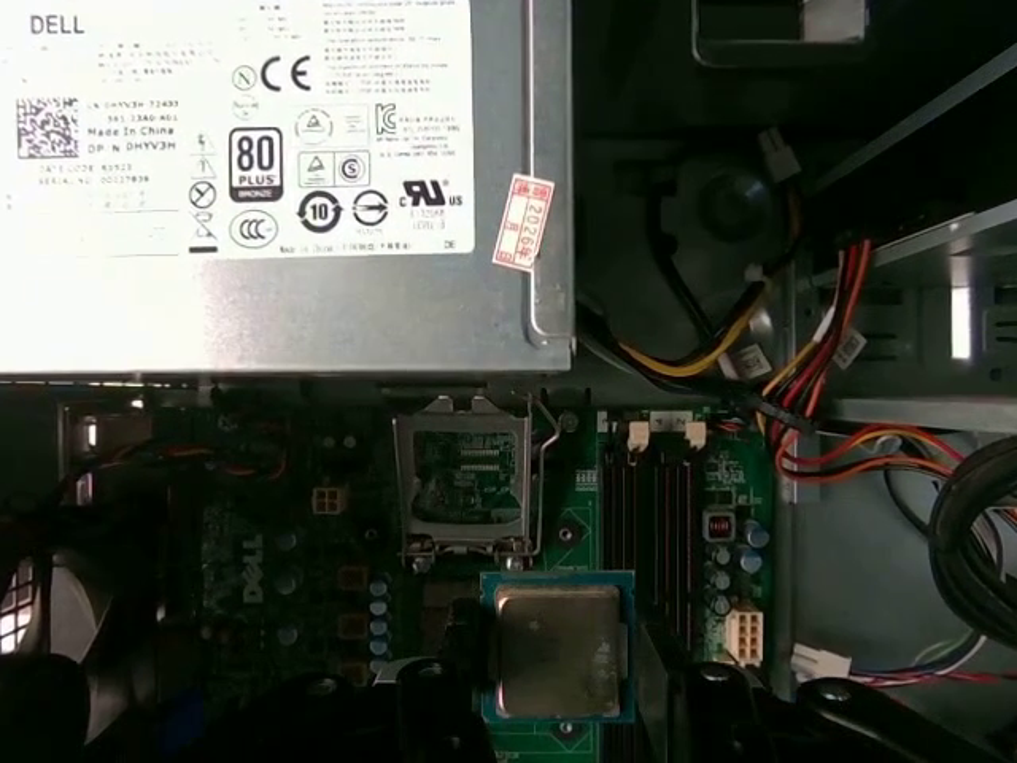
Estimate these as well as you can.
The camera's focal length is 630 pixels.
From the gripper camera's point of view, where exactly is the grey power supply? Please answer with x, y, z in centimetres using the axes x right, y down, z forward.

(-3.8, -3.2, 10.2)

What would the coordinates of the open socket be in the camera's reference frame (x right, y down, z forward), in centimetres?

(-1.8, 3.5, 24.4)

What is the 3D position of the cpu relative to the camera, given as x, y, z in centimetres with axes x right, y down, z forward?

(1.2, 6.4, 15.4)

